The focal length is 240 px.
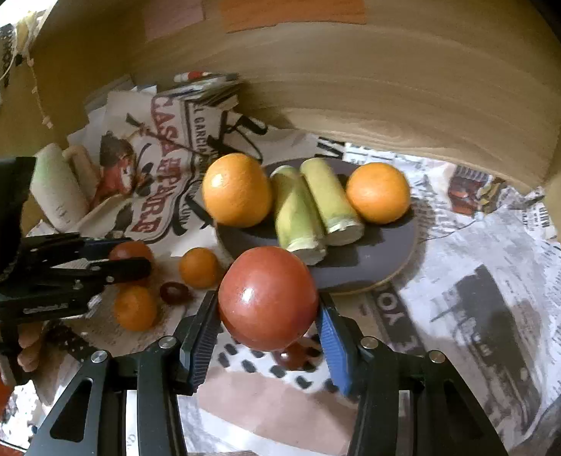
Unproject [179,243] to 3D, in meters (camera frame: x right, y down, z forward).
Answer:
(-0.106, 0.015, 0.231)

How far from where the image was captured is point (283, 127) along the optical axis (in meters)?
0.353

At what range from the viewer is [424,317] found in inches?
5.90

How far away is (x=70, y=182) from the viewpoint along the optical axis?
0.867 ft

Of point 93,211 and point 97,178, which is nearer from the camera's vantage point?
point 93,211

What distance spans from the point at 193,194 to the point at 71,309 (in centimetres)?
20.6

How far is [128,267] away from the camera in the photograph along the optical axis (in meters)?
0.151

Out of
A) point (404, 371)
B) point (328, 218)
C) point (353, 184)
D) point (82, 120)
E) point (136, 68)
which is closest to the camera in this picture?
point (404, 371)

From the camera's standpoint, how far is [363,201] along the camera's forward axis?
0.200m

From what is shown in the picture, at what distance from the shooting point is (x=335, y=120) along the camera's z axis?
1.021ft

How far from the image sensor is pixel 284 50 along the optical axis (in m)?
0.261

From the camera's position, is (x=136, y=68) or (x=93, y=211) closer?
(x=93, y=211)

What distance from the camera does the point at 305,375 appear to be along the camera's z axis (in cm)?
13.0

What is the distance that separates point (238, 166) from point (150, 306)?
0.430 feet

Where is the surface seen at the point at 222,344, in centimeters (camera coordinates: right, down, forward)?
(-4.1, 8.3, 15.1)

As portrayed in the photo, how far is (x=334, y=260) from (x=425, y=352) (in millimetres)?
107

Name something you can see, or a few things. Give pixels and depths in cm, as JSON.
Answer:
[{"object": "dark plate", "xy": [387, 262], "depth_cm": 17.6}, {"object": "tomato", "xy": [267, 296], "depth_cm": 9.0}]

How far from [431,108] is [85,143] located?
55.8 cm
